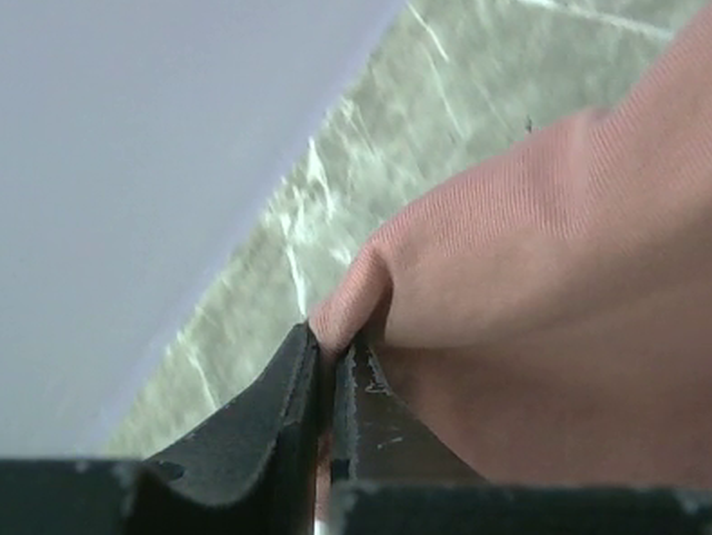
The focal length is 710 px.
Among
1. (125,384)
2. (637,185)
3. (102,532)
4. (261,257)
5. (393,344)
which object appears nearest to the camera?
(102,532)

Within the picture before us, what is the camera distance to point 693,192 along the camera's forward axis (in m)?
0.116

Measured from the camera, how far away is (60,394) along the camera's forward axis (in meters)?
0.318

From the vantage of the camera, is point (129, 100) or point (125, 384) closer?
point (129, 100)

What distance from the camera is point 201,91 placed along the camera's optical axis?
26.2cm

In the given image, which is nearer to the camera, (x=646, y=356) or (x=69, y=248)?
(x=646, y=356)

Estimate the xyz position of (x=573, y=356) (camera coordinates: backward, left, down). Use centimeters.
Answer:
(-15.1, -4.7, 1.9)

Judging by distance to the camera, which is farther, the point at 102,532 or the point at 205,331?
the point at 205,331

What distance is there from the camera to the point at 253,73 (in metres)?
0.270

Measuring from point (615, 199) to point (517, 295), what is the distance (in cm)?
2.5

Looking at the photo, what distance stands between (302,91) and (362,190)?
50mm

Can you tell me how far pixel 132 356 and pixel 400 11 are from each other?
19.2 centimetres

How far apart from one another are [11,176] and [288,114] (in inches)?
4.21

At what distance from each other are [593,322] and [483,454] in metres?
0.039

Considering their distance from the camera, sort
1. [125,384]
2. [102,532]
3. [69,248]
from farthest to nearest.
[125,384] → [69,248] → [102,532]

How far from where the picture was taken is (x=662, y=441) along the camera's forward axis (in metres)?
0.166

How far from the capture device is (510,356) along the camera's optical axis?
151 millimetres

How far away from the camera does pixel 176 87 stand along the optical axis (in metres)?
0.256

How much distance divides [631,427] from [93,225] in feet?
0.673

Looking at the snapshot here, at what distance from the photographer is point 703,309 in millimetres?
141

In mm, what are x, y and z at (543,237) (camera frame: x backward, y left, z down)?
(-123, -33, -5)

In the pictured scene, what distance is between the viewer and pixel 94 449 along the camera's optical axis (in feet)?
1.130

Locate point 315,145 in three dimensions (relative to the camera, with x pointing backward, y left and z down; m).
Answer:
(-0.295, 0.017, -0.051)
